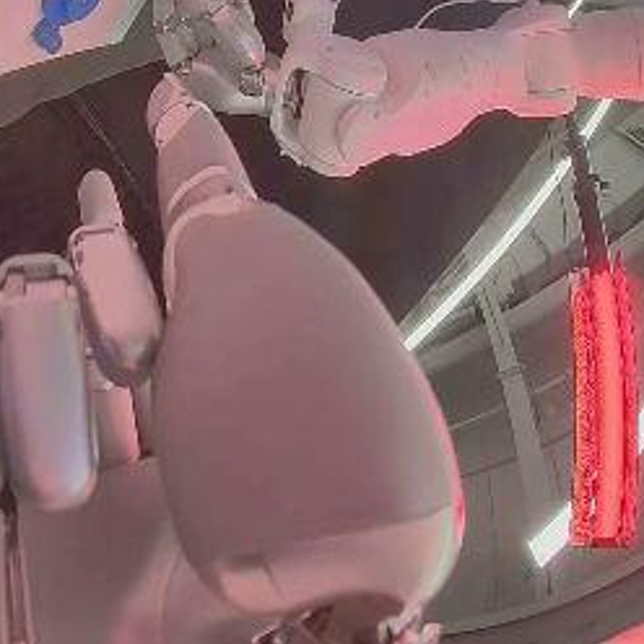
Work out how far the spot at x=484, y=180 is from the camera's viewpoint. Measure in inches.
51.2 inches.

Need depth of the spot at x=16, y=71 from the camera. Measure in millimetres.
183 millimetres.

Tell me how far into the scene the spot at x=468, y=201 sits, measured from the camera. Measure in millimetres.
1314 millimetres.

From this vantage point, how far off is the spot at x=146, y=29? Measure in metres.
0.357 metres.

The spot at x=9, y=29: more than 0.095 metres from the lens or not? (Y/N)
Y.

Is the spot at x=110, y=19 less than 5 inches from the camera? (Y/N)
N.

